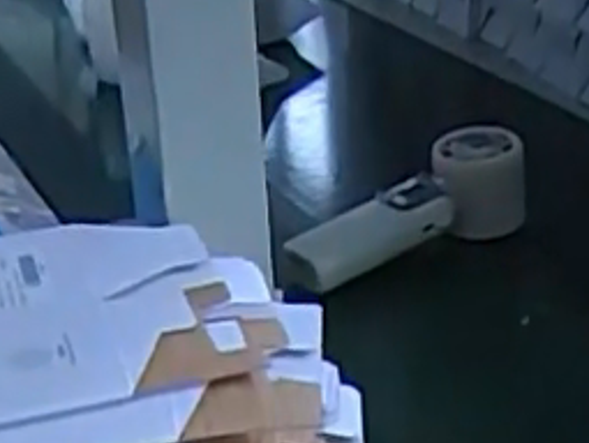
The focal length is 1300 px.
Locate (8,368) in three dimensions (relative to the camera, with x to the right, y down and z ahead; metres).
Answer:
(-0.085, 0.044, 0.390)

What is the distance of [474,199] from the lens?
82.1 centimetres

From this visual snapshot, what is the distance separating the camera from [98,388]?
37.7cm

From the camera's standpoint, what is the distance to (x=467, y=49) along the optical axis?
46.97 inches

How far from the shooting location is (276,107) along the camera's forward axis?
1.08 meters

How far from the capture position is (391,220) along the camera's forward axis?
2.564ft

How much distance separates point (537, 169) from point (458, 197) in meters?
0.05

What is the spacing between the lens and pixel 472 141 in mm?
826

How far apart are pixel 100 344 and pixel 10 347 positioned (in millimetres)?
27

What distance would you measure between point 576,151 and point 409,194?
0.11 meters

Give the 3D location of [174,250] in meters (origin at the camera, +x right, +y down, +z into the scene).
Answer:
(-0.041, 0.010, 0.450)

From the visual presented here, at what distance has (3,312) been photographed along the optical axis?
0.42 meters

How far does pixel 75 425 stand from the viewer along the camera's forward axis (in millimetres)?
364

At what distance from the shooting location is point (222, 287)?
17.10 inches

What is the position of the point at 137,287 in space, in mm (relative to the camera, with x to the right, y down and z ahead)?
(-52, 22, 433)
